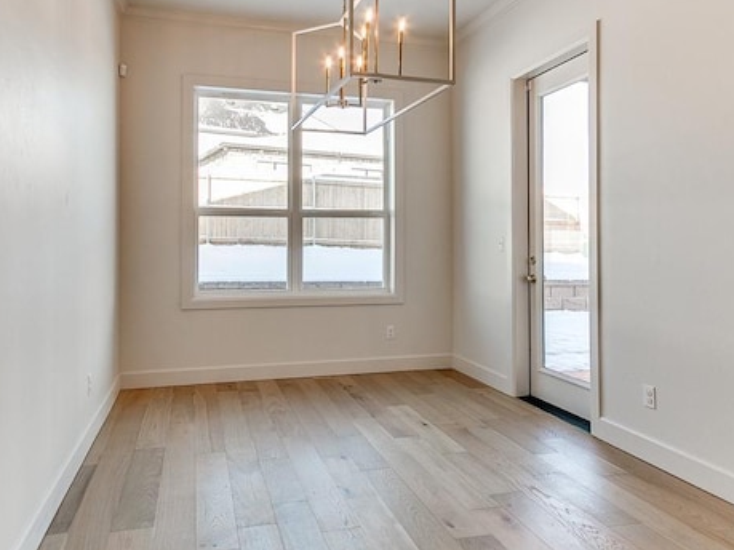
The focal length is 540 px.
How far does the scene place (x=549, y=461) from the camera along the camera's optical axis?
2816 millimetres

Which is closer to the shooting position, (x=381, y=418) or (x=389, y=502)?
(x=389, y=502)

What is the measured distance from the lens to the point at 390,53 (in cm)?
451

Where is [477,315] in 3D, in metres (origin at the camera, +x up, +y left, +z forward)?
(-0.32, -0.88, 4.43)

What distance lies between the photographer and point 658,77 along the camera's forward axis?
269 centimetres

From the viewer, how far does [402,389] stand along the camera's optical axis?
4.11 metres

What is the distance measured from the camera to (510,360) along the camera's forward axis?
13.1 ft

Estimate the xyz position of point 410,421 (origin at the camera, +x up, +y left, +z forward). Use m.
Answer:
(-0.88, -0.26, 3.39)

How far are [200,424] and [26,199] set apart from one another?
188 cm

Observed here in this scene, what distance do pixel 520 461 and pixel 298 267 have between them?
2338mm

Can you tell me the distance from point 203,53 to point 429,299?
2.71 meters

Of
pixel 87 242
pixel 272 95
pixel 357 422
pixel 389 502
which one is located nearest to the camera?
pixel 389 502

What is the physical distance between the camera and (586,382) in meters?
3.48

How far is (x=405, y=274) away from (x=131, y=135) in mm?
2428

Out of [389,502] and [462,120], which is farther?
[462,120]

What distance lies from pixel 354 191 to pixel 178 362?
1973 millimetres

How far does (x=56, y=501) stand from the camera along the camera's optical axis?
86.6 inches

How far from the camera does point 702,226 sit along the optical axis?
2.50m

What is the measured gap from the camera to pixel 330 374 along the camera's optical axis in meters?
4.47

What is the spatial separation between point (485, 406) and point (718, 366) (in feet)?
4.98

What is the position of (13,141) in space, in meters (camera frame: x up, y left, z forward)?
(0.42, 1.12, 1.64)

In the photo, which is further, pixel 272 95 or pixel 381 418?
pixel 272 95

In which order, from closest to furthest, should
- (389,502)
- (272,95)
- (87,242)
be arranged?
(389,502) → (87,242) → (272,95)
